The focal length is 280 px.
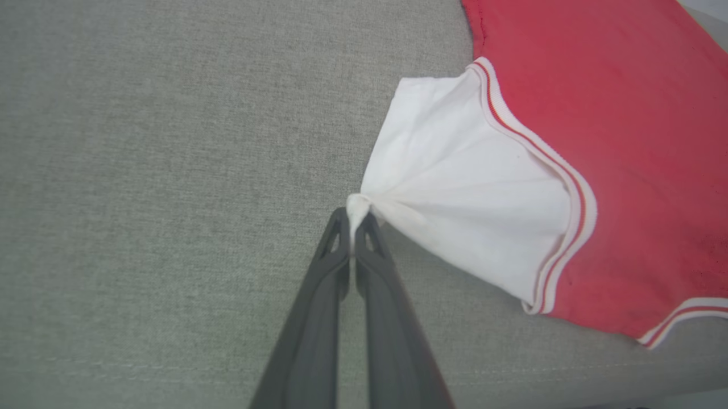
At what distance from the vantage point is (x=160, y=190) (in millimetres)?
135

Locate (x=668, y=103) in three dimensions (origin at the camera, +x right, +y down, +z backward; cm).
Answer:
(23.7, -7.0, -19.9)

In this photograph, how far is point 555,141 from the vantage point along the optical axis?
0.573 feet

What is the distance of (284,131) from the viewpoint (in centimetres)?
15.2

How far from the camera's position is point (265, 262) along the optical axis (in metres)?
0.13

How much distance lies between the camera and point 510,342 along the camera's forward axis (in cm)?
13.9

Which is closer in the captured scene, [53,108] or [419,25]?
[53,108]

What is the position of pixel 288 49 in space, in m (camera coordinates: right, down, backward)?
(-0.045, -0.092, -0.173)

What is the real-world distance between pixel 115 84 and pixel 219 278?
0.13 metres

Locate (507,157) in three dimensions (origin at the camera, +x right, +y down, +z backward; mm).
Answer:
(85, -22, -160)

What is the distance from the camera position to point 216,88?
15.7 centimetres

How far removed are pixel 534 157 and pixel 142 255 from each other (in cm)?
21.4

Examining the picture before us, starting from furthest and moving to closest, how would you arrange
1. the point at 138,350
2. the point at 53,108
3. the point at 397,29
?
the point at 397,29, the point at 53,108, the point at 138,350

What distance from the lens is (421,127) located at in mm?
157

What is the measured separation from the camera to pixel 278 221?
137mm

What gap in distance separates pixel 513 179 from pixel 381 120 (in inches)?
3.21

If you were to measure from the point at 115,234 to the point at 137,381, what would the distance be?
6.6 centimetres

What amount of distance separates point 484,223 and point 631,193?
108 mm

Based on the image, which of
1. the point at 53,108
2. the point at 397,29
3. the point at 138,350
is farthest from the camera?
the point at 397,29

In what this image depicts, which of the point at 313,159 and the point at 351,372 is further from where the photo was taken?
the point at 313,159

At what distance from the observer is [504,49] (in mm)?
201

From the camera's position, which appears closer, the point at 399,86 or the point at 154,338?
the point at 154,338

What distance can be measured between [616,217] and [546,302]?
0.07m
